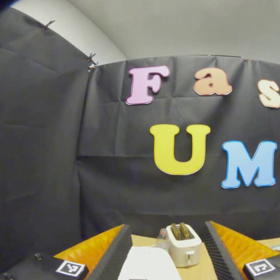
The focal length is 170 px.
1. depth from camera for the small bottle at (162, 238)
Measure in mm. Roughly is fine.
Close to 623 millimeters.
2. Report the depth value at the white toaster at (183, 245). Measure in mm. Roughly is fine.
It's 516 millimeters away.
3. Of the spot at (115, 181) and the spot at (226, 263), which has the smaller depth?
The spot at (226, 263) is nearer.
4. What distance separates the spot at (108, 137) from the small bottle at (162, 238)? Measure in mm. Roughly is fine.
I'd say 624 millimeters.
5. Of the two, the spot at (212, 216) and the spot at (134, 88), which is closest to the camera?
The closer one is the spot at (212, 216).
